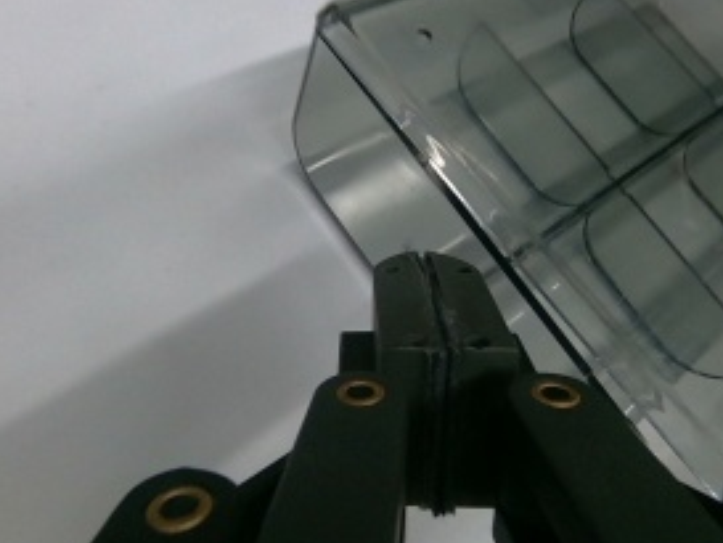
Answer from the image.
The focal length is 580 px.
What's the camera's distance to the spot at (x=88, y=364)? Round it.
5 inches.
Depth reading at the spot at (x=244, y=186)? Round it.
6 inches.
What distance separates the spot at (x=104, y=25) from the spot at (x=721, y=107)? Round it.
9 inches.
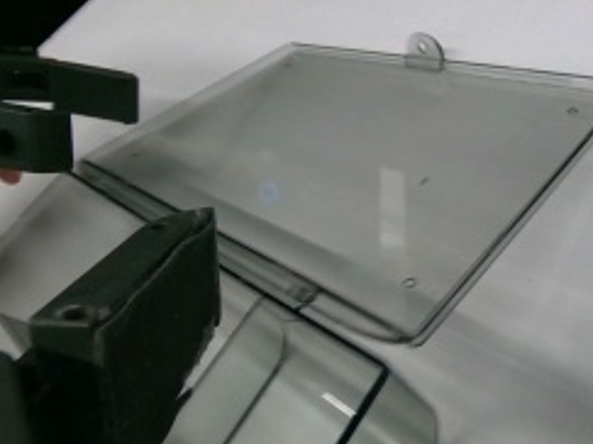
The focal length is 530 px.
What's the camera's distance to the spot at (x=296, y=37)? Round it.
12 inches.
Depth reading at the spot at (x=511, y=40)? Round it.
8 inches.
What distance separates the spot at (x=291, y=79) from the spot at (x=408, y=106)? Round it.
3 inches.
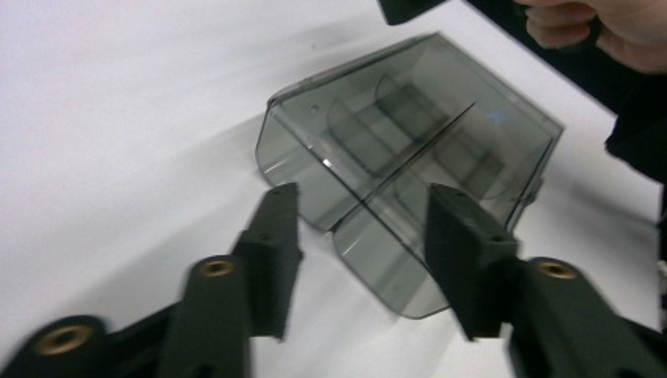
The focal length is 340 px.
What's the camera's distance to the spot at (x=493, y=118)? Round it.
11 inches.
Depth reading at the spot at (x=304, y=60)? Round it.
11 inches.
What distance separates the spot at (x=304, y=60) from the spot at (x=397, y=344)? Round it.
8 inches.
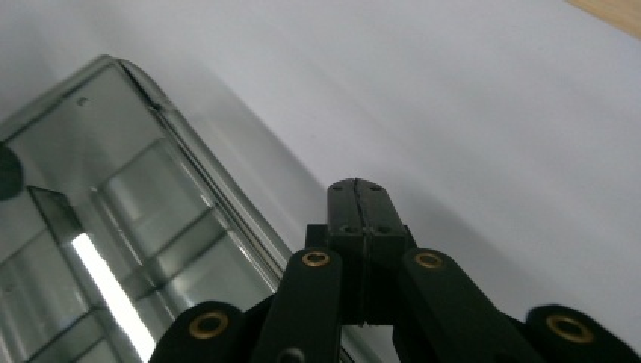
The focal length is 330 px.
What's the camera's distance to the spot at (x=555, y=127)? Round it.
5 inches.
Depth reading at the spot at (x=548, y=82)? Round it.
6 inches.
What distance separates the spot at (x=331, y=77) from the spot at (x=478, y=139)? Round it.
3 inches.
